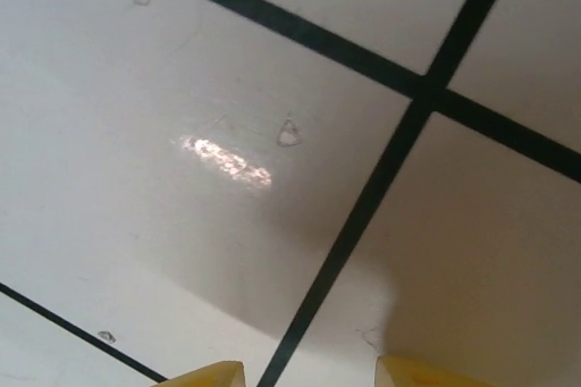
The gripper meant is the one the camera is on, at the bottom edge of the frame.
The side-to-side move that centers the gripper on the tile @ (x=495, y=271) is 0.033 meters to the right.
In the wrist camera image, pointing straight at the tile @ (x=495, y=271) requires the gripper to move up.
